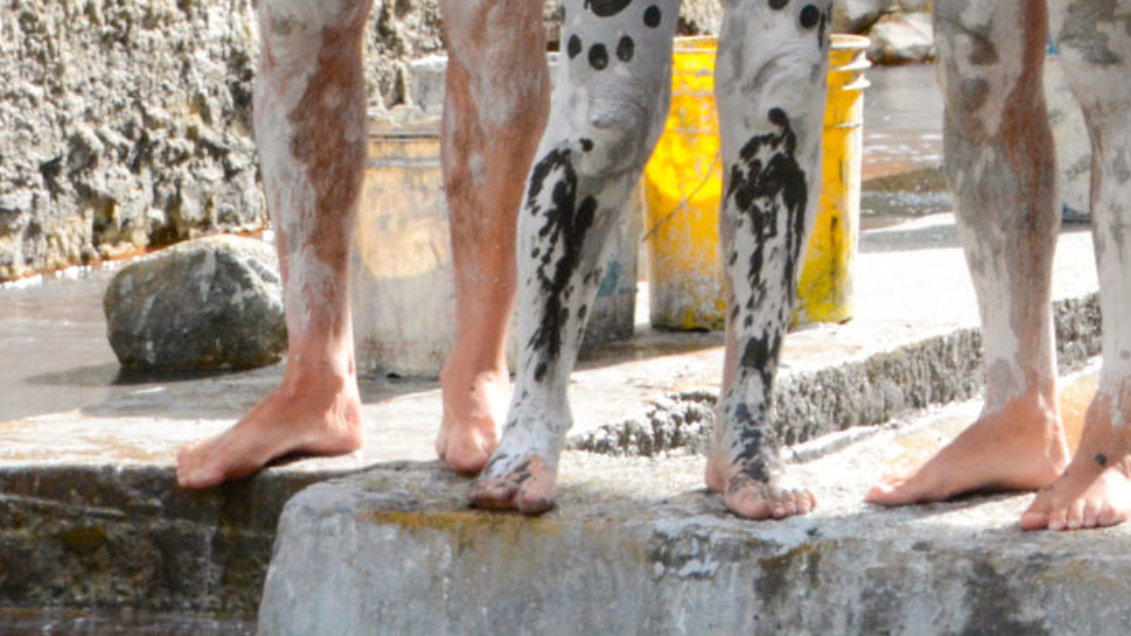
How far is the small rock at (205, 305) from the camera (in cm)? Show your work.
Edges: (102, 305), (283, 305)
True size ≈ 28.6 cm
Size in the image = 283 - 102 = 181 px
Focal length ≈ 6560 px
Distance = focal length * true size / size in the image = 6560 * 28.6 / 181 = 1036.6 cm
